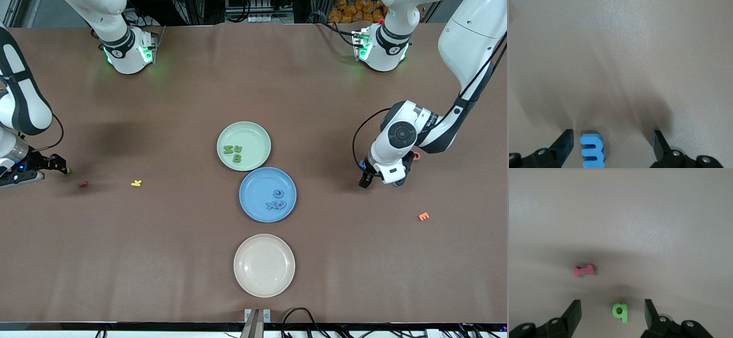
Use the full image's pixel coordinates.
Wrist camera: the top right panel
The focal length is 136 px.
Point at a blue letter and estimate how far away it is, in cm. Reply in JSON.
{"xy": [592, 153], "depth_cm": 14.6}
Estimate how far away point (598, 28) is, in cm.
13.9
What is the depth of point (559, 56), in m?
0.146
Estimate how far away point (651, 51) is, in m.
0.136
